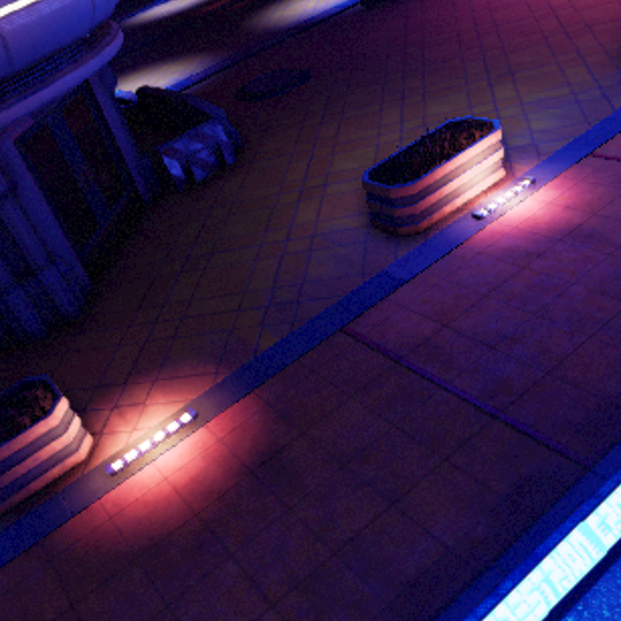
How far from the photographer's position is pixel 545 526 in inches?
209

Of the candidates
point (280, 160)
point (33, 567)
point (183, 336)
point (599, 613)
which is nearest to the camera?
point (599, 613)

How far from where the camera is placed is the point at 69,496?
698 cm

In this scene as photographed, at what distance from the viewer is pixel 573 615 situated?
4870 millimetres

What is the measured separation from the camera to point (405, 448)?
638 centimetres

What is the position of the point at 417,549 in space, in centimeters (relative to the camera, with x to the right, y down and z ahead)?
(91, 206, 544)

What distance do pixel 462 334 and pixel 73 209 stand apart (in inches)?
274

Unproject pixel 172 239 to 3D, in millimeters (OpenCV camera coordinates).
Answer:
(-2492, -1225, 11648)

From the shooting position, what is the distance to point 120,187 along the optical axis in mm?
12519

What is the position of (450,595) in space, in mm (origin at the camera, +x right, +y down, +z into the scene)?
(1099, 2278, 5031)

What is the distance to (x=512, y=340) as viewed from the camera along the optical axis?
7245 millimetres

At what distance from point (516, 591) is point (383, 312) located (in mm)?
4012

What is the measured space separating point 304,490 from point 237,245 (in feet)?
17.9

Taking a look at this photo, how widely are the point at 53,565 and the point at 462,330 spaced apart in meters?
5.10

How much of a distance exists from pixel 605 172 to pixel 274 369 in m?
5.66

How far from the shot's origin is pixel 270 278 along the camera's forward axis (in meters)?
9.69

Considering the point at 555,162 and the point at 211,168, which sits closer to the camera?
the point at 555,162

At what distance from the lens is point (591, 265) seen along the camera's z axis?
7963mm

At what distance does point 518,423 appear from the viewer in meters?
6.27

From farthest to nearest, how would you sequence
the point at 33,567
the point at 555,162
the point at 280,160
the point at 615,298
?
1. the point at 280,160
2. the point at 555,162
3. the point at 615,298
4. the point at 33,567

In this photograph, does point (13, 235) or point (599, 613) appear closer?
point (599, 613)

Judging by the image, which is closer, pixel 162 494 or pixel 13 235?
pixel 162 494

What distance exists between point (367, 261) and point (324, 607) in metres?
5.23
